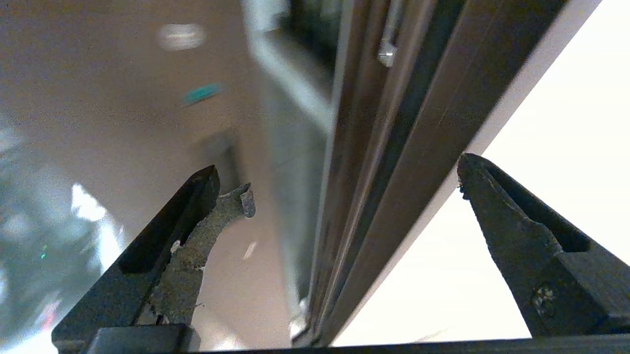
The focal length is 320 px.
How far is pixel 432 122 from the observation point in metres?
0.22

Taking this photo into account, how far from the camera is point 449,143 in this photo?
0.22 metres

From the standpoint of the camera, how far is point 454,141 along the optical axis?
0.22 meters

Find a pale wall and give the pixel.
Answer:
(541, 123)
